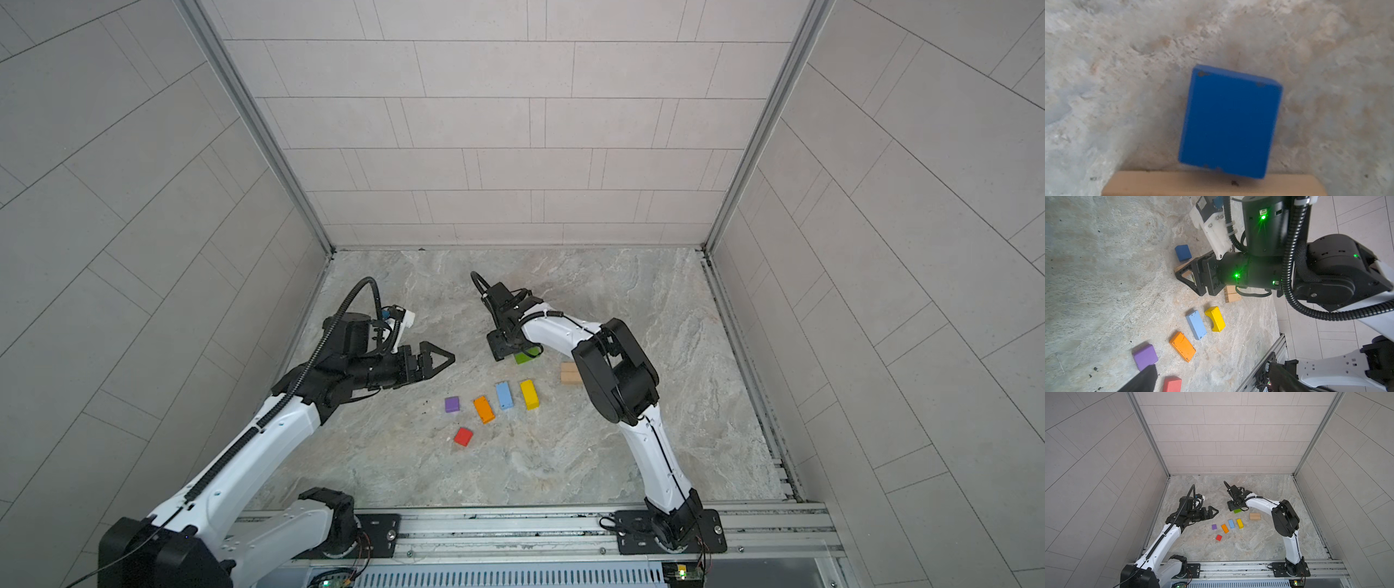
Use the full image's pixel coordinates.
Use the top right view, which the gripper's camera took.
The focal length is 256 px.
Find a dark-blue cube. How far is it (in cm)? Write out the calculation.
Pixel: (1230, 121)
Endpoints: (1185, 113), (1274, 131)
Size in the image = √((1274 − 1185)² + (131 − 113)²) = 91 px
Actual size ≈ 2.9 cm
Depth = focal length × actual size / size in the image = 256 × 2.9 / 91 = 8.2 cm
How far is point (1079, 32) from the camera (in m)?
0.096
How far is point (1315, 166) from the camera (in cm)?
9.9
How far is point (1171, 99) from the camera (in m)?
0.098
